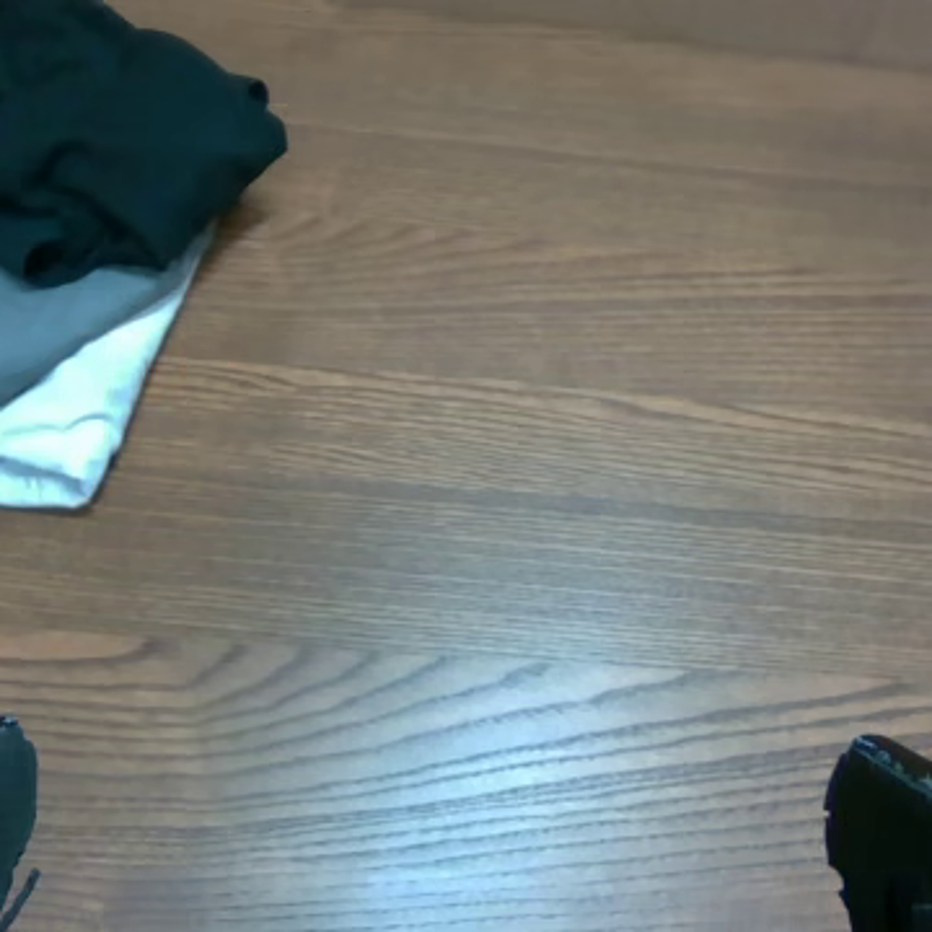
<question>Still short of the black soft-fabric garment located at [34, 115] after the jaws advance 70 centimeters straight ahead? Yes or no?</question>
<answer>no</answer>
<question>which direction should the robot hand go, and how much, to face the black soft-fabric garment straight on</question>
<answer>left 19.9 centimeters, up 4.7 centimeters</answer>
